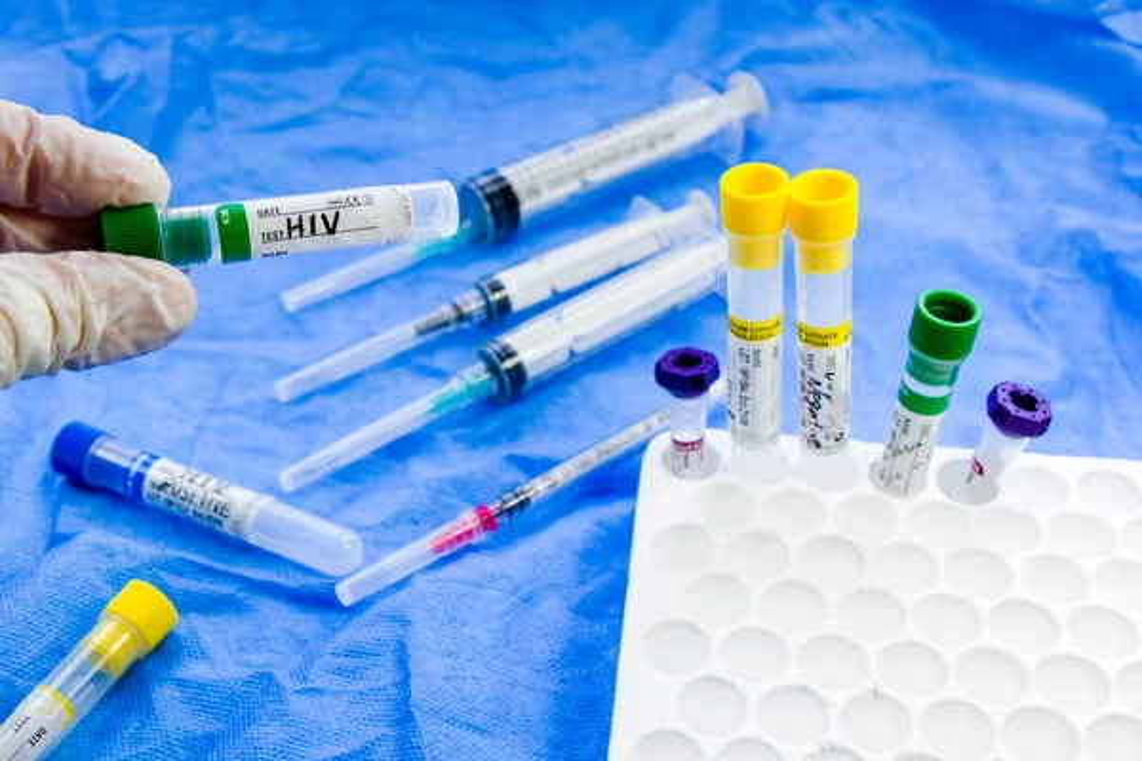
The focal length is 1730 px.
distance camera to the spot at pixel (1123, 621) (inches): 15
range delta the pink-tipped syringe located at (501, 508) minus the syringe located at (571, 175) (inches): -4
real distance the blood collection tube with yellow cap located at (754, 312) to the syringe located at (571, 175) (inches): 7
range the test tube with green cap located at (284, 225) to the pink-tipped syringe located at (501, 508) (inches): 4
